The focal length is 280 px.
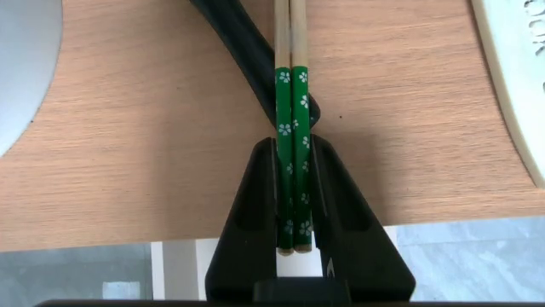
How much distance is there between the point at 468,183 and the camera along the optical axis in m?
0.120

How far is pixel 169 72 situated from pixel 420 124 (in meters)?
0.121

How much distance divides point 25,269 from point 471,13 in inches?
52.57

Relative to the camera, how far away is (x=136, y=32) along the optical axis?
138 millimetres

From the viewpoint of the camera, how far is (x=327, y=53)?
0.415 feet

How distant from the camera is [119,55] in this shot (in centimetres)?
13.8

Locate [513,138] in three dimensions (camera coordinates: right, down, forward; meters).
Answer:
(0.104, -0.006, 0.119)

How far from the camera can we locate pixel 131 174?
0.446 feet

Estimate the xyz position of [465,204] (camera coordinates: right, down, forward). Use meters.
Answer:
(0.084, 0.022, 0.120)

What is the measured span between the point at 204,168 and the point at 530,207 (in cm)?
14.3

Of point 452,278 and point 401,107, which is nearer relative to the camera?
point 401,107

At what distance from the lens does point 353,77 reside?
4.95 inches

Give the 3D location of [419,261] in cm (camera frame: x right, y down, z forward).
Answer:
(43.5, 31.7, 81.5)

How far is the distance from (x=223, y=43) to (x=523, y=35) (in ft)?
0.434

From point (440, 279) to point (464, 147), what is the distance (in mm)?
888

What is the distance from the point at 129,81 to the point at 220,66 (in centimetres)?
4.6

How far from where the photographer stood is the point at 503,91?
0.395ft

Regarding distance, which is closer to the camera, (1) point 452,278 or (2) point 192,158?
(2) point 192,158

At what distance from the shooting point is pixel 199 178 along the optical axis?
133 mm

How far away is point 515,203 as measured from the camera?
11.8 cm

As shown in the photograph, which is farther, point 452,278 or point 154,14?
point 452,278
